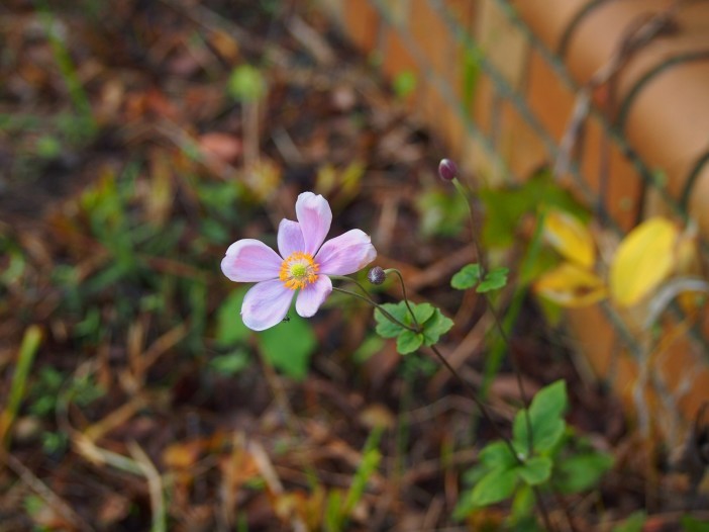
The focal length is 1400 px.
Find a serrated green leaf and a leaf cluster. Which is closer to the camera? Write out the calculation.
Serrated green leaf: pixel (542, 420), depth ≈ 60.8 cm
Leaf cluster: pixel (411, 325), depth ≈ 53.8 cm
Depths: 53.8 < 60.8
Closer to the camera: leaf cluster
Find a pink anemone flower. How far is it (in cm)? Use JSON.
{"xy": [294, 263], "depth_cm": 50.2}
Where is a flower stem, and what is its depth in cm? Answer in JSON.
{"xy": [493, 309], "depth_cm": 54.3}
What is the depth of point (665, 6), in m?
0.757
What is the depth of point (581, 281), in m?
0.719
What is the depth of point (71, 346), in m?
0.899
